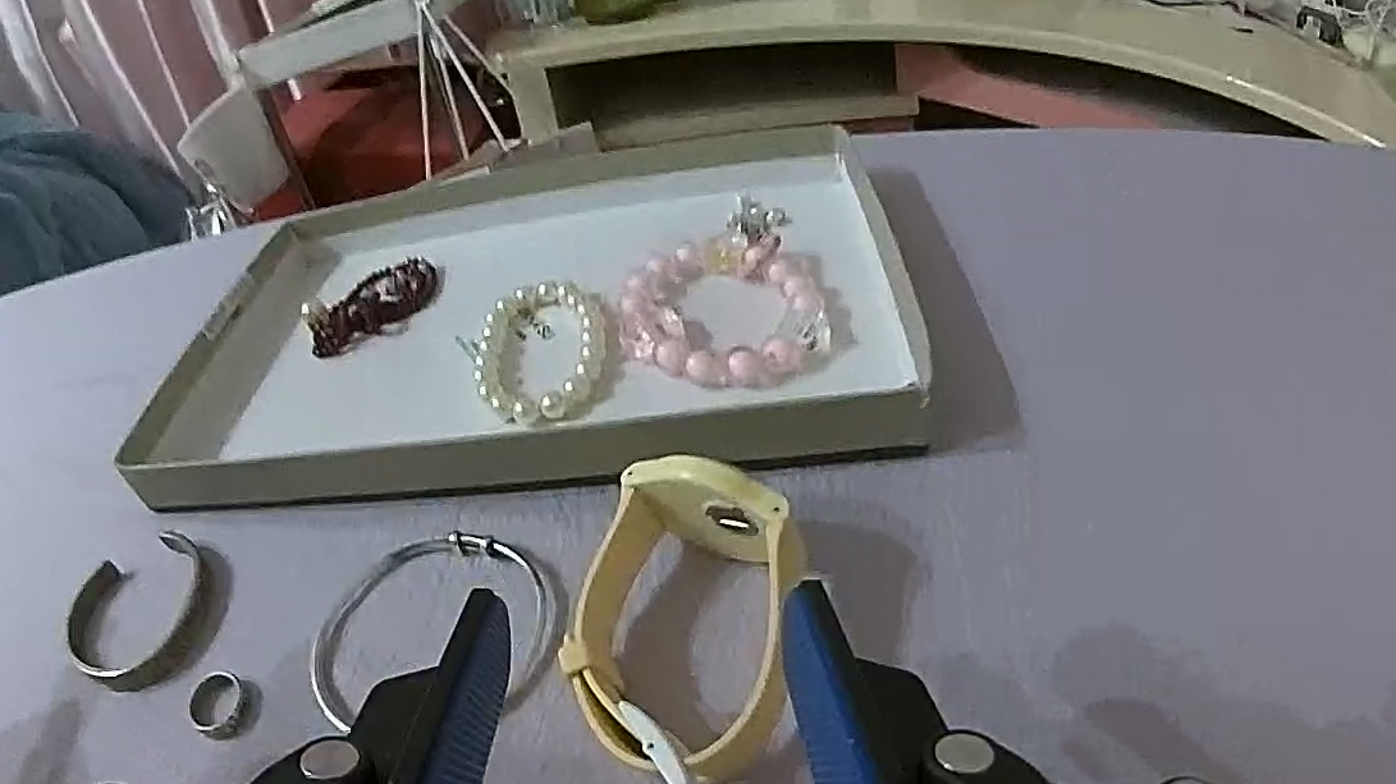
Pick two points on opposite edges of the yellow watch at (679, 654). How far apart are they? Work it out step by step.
Actual size ~ 7.2 cm
Edges: (639, 768), (744, 473)
Apparent size = sqrt((744 - 639)**2 + (768 - 473)**2) = 313 px
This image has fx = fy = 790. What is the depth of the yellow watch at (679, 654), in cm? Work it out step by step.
Distance = focal length * actual size / apparent size = 790 * 7.2 / 313 = 18.2 cm
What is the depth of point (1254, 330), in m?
0.235
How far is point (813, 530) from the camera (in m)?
0.216
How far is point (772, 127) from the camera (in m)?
0.718
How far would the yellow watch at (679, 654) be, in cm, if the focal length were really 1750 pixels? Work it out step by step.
Distance = focal length * actual size / apparent size = 1750 * 7.2 / 313 = 40.3 cm
